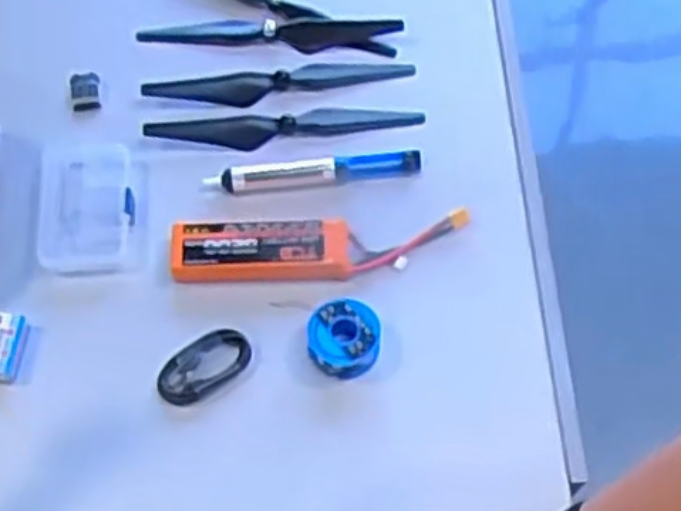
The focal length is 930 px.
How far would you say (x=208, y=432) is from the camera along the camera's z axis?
68.1cm

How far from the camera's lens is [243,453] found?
678 millimetres

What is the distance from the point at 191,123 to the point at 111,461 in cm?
29.3

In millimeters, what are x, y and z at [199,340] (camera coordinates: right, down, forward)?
(-106, 65, 711)

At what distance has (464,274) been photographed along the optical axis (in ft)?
2.50

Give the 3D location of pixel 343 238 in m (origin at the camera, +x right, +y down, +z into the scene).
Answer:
(0.003, -0.013, 0.747)

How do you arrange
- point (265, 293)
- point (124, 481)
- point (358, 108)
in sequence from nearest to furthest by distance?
point (124, 481), point (265, 293), point (358, 108)

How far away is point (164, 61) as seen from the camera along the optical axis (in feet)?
2.75

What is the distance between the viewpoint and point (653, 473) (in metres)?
0.43

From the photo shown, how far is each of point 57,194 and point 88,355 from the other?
0.15m

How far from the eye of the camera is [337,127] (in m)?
0.81

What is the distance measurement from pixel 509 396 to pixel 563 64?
54.67 inches

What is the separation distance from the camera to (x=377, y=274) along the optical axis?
2.463ft

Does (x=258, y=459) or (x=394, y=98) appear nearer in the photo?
(x=258, y=459)

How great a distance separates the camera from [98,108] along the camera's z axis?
2.679 feet

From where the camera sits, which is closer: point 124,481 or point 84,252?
point 124,481

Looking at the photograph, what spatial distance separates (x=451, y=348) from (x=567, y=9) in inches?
51.72

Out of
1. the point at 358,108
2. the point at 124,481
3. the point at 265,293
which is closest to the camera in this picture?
the point at 124,481

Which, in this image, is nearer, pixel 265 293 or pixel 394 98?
pixel 265 293

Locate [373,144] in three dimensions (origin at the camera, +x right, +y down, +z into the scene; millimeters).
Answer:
(28, -92, 793)

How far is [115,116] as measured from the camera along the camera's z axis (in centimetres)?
80.8

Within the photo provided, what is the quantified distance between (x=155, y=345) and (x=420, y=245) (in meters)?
0.22

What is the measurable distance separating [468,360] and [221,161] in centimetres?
26.1
